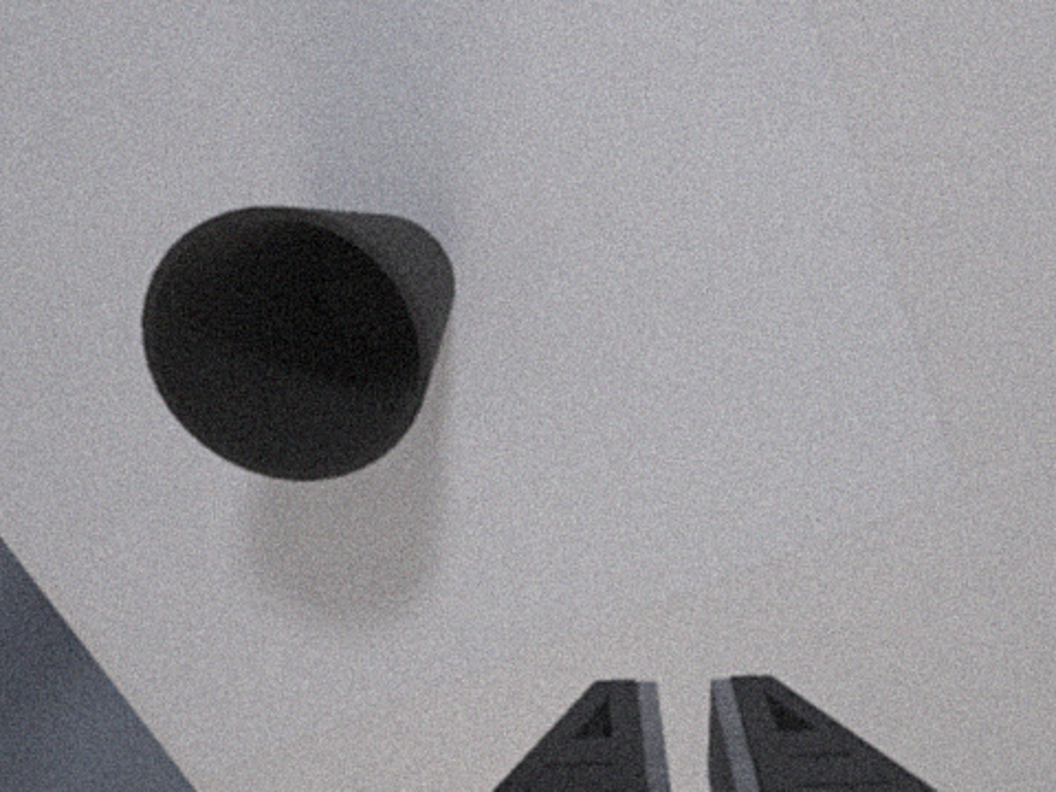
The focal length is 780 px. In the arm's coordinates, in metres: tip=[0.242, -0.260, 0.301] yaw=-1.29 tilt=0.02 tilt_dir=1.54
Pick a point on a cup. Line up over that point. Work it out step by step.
Cup: at (298, 335)
Spot straight below the gripper: (622, 294)
Offset right in the picture ~ -0.122 m
Offset up in the picture ~ -0.008 m
Picture right, in the arm's axes = (cos(yaw), sin(yaw)) = (cos(-1.29), sin(-1.29)) = (0.277, -0.961)
Picture up, in the arm's axes = (-sin(yaw), cos(yaw)) = (0.961, 0.277)
Move = offset right * picture right + offset up * picture up = -0.122 * (0.277, -0.961) + (-0.008) * (0.961, 0.277) = (-0.041, 0.115) m
Target = tip + move = (0.242, -0.260) + (-0.041, 0.115) = (0.201, -0.145) m
Length of the move = sqrt((-0.041)**2 + 0.115**2) = 0.122 m
Already lined up (within 0.02 m)? 0.122 >= 0.02, so no
